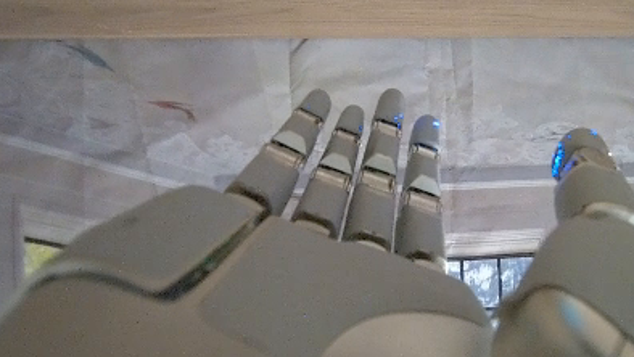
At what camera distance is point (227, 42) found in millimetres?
508

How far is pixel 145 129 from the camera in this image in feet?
1.671

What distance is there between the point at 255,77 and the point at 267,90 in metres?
0.023

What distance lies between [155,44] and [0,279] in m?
0.315

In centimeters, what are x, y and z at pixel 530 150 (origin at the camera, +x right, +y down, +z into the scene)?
(31.3, -3.7, 47.3)

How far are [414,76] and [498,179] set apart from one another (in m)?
0.183

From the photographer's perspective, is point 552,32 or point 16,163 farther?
point 16,163

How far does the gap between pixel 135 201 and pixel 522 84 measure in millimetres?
549

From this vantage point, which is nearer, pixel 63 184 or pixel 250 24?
pixel 250 24

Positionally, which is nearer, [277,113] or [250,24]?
[250,24]

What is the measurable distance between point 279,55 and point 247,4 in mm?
109

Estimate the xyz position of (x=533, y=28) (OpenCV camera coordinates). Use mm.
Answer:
(305, -197, 447)

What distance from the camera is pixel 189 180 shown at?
0.505 m

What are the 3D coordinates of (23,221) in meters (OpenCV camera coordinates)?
(-0.344, 0.046, 0.520)

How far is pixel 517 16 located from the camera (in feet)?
1.358

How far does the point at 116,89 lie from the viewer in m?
0.514

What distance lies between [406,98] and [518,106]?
0.560 feet

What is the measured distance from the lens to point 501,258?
1.546 feet

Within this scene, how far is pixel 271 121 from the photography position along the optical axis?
50.2 cm

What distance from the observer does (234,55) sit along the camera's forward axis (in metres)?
0.508

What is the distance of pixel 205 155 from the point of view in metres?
0.504
